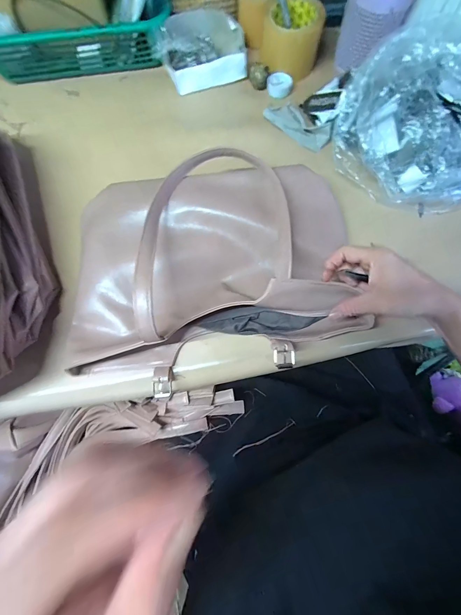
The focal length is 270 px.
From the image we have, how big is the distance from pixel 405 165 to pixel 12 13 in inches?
26.40

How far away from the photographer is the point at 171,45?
1.492ft

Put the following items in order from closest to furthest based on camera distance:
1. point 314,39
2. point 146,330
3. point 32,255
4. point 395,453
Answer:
point 395,453, point 146,330, point 32,255, point 314,39

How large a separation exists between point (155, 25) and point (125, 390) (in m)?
0.58

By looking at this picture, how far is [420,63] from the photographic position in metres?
0.37

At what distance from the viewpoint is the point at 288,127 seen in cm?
46.5

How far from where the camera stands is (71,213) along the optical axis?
441 millimetres

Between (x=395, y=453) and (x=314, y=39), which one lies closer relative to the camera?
(x=395, y=453)

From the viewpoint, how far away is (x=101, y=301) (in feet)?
1.20

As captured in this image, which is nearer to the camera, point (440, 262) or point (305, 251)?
point (305, 251)

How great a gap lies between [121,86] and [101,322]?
45.8 centimetres

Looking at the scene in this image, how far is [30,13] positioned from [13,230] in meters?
0.40

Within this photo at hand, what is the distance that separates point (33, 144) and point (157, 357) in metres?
0.44

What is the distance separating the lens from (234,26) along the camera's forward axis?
51.2 centimetres

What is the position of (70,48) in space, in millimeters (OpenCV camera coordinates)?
(-280, -452, 479)

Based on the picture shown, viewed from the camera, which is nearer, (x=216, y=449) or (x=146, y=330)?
(x=146, y=330)

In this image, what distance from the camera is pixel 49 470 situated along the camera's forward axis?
1.610ft

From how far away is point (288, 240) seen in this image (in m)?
0.35

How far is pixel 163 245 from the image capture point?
379 millimetres

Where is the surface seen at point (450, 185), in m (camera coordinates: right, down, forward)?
(0.334, -0.185, 0.415)

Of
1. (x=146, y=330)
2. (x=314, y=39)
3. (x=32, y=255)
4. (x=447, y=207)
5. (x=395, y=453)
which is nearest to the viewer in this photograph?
(x=395, y=453)

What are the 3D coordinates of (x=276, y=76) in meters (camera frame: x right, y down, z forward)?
(0.083, -0.414, 0.492)

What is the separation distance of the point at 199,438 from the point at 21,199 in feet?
1.46
